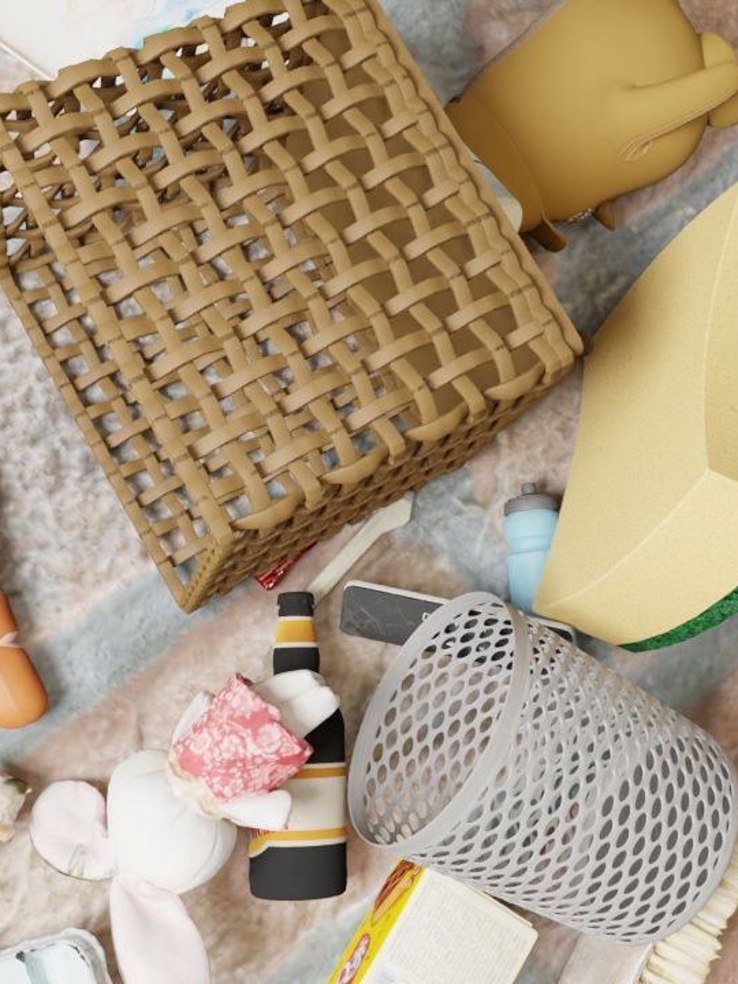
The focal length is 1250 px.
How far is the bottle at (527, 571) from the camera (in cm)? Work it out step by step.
Opposite edges: (531, 482), (550, 628)
True span across the line of sight ≈ 9.9 cm
Span in pixels = √((550 − 531)² + (628 − 482)²) = 147 px
Distance from the camera = focal length × true span ÷ span in pixels = 1250 × 9.9 ÷ 147 = 84.2 cm
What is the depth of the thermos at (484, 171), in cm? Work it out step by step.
Opposite edges: (285, 15), (523, 218)
True span across the line of sight ≈ 20.0 cm
Span in pixels = √((523 − 285)² + (218 − 15)²) = 313 px
Distance from the camera = focal length × true span ÷ span in pixels = 1250 × 20.0 ÷ 313 = 79.9 cm
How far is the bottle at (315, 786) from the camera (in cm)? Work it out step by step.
Opposite edges: (298, 591), (298, 900)
True span across the line of sight ≈ 18.8 cm
Span in pixels = 900 − 591 = 309 px
Distance from the camera = focal length × true span ÷ span in pixels = 1250 × 18.8 ÷ 309 = 76.1 cm
